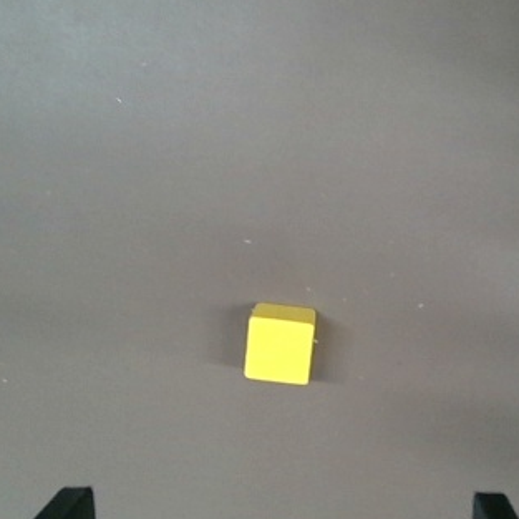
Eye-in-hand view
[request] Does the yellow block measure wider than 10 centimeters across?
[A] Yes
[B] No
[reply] B
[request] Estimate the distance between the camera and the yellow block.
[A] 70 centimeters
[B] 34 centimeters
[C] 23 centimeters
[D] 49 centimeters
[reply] D
